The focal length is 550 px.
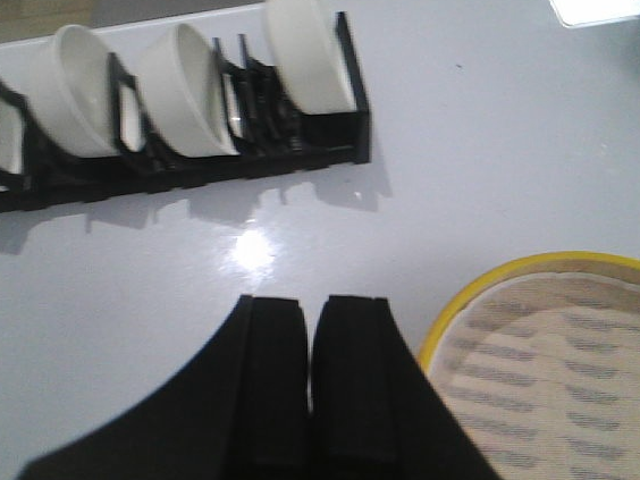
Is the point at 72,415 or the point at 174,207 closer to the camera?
the point at 72,415

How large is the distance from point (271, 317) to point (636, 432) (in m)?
0.320

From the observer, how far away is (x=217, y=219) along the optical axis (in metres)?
0.517

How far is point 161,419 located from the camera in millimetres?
75

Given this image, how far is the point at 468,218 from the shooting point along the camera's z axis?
1.662 ft

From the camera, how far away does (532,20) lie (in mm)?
605

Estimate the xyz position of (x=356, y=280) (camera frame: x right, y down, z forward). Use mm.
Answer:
(32, 35, 486)

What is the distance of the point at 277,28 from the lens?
17.03 inches

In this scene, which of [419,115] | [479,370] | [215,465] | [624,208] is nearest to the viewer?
[215,465]

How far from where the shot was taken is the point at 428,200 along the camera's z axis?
51.6cm

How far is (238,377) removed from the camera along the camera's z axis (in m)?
0.086

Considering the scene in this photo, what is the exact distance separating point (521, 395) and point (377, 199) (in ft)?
0.738

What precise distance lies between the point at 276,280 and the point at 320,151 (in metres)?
0.128

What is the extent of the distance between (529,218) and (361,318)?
436 millimetres

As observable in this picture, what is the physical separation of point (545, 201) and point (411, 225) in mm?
124

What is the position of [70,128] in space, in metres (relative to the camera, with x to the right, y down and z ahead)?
(-0.205, -0.091, 0.453)

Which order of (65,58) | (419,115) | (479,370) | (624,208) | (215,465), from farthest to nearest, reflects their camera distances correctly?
(419,115), (624,208), (65,58), (479,370), (215,465)

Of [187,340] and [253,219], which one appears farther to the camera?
[253,219]

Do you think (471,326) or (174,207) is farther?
(174,207)

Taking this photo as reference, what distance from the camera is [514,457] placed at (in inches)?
13.33

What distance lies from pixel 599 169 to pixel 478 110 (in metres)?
0.125

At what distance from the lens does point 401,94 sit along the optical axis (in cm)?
56.9

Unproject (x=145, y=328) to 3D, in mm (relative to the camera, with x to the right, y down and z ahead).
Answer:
(-147, 75, 474)
